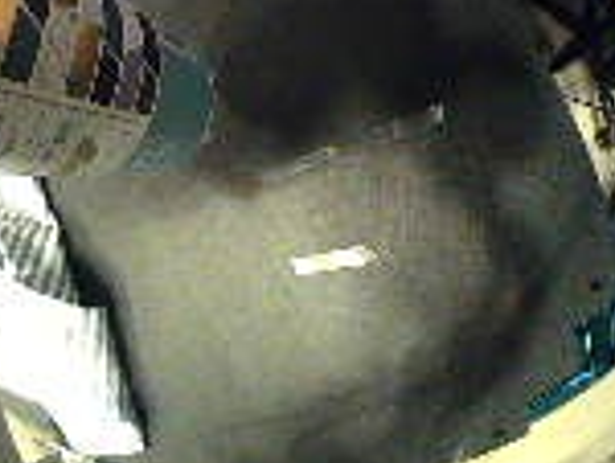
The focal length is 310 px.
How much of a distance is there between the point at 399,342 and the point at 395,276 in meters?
0.045

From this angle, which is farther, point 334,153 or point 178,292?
point 178,292

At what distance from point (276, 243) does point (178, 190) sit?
0.248ft

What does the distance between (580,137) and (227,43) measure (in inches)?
9.75

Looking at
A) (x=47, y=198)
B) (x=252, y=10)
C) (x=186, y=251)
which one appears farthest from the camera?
(x=47, y=198)

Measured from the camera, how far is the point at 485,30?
0.148 m

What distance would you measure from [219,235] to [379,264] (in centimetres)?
10.0

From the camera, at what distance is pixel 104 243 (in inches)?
9.05

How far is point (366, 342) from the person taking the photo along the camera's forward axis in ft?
0.676

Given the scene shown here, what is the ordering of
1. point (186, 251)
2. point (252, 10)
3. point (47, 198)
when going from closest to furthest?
point (252, 10)
point (186, 251)
point (47, 198)

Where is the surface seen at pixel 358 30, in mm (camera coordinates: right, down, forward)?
(34, -120, 161)

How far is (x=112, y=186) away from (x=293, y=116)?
0.494 ft

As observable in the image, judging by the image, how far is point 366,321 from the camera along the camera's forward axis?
0.666ft

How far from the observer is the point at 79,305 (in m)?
0.244

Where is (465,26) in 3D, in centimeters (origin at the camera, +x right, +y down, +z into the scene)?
(10.3, -11.6, 14.9)

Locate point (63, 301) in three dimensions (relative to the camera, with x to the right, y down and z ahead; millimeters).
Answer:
(-184, 77, 220)

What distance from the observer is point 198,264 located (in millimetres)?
216

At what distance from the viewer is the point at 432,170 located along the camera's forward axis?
0.175 metres

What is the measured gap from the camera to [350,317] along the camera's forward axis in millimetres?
204

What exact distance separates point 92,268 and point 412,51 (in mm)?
291

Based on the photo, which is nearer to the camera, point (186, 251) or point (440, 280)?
point (440, 280)

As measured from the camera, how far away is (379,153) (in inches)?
7.01

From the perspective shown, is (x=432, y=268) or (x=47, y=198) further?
(x=47, y=198)
